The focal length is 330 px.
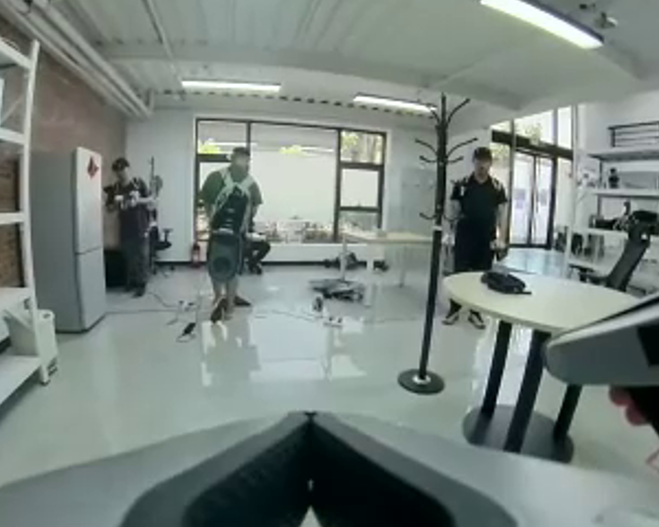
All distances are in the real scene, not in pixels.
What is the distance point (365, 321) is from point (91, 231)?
2.291m

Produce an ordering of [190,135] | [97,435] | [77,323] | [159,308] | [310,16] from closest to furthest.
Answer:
1. [97,435]
2. [77,323]
3. [310,16]
4. [159,308]
5. [190,135]

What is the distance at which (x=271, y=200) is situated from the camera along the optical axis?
190.15 inches

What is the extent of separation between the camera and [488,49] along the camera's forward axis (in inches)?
106.60

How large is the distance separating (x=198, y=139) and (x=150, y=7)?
2.544 meters

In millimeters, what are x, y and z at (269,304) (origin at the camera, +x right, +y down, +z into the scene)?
(-580, 394, 3154)

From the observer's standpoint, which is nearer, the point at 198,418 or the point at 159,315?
the point at 198,418

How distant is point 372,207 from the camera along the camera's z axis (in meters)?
4.994

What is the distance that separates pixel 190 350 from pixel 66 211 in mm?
1282

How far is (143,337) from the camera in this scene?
2.142m

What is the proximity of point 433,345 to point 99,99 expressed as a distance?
431.3 centimetres

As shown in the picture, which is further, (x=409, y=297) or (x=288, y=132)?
(x=288, y=132)

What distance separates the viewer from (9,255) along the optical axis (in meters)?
1.766

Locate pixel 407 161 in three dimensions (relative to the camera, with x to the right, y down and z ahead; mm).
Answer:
(1201, -1566, 4933)

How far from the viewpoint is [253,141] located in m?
4.620

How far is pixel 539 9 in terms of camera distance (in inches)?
59.71

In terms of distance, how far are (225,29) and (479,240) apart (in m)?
2.860

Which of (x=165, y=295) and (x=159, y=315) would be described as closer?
(x=159, y=315)

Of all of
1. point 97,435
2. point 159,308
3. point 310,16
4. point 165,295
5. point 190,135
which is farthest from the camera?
point 190,135

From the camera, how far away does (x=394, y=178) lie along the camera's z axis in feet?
16.187

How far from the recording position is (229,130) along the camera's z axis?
4524 mm

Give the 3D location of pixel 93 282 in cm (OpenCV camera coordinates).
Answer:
(-178.4, 14.5, 219.2)

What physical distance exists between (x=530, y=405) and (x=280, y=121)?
4.642 metres
